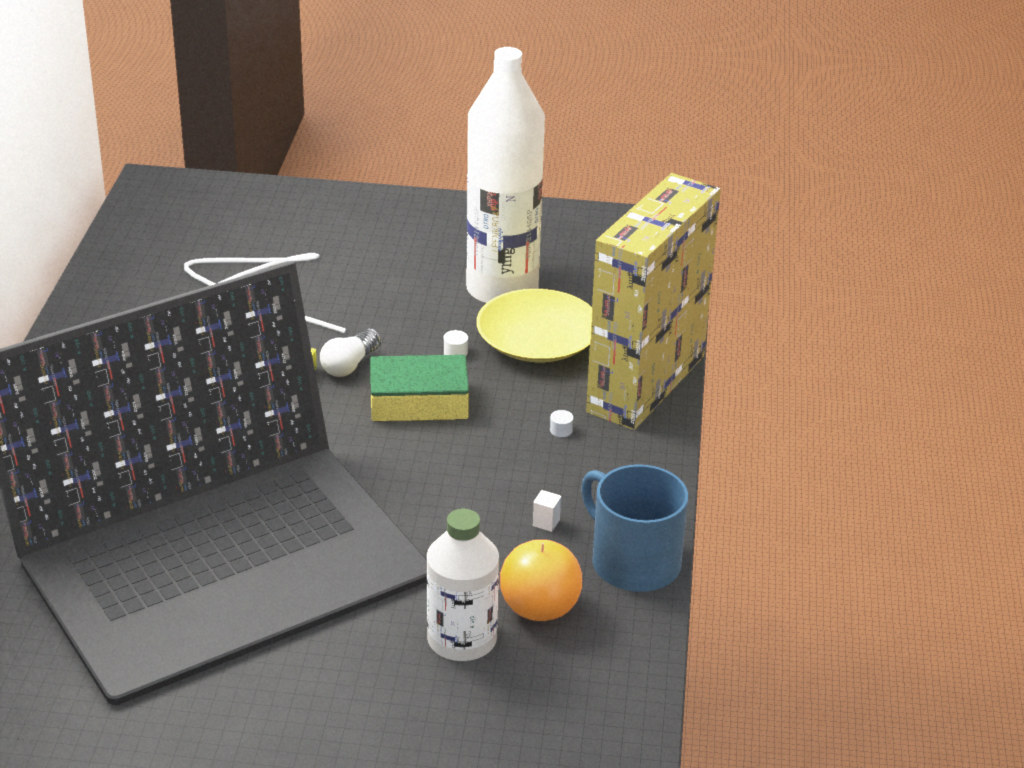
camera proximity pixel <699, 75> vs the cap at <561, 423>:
the cap at <561, 423>
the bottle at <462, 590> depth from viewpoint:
174 centimeters
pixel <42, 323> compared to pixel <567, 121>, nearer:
pixel <42, 323>
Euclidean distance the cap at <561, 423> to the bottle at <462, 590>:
37 centimeters
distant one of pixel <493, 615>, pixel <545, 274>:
pixel <545, 274>
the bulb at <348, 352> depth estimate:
214 centimeters
